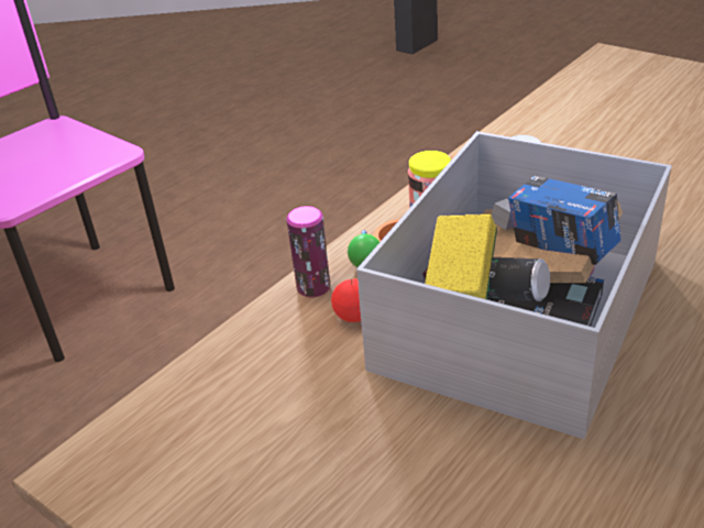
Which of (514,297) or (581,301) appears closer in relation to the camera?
(514,297)

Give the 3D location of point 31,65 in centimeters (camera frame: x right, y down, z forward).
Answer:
(-88.9, -55.1, 231.7)

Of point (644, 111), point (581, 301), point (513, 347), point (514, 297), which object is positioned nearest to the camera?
point (513, 347)

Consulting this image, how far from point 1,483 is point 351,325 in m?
1.158

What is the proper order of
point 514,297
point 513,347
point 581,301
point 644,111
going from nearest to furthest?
point 513,347
point 514,297
point 581,301
point 644,111

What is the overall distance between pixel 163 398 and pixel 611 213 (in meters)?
0.641

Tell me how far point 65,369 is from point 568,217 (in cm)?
159.7

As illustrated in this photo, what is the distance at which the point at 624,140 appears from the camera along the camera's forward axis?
1.583 m

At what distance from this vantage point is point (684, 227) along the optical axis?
1.327 m

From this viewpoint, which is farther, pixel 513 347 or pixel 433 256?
pixel 433 256

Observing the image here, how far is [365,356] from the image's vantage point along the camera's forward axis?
109.3cm

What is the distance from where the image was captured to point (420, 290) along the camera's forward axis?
0.977m

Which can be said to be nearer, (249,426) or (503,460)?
(503,460)

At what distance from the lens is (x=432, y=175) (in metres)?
1.329

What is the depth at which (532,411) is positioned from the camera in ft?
3.271

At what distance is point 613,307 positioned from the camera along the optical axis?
0.942 m

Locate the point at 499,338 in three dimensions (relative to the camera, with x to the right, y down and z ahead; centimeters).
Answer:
(17.4, 8.7, 95.7)

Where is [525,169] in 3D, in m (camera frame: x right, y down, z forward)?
(0.272, -0.148, 1.275)

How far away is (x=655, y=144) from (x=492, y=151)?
0.458 meters

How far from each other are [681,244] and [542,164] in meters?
0.264

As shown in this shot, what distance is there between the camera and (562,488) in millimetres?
924

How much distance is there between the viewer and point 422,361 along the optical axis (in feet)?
3.422

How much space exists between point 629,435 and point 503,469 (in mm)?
165
